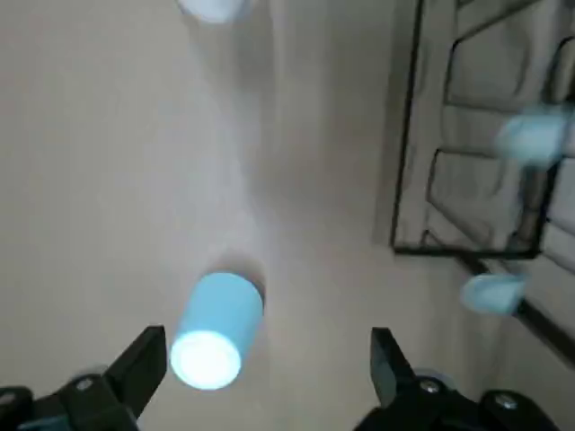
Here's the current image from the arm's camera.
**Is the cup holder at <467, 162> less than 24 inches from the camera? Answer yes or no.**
yes

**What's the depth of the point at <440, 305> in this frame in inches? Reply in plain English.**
About 13.4 inches.

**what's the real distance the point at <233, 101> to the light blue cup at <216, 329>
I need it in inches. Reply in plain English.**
Around 7.4 inches.

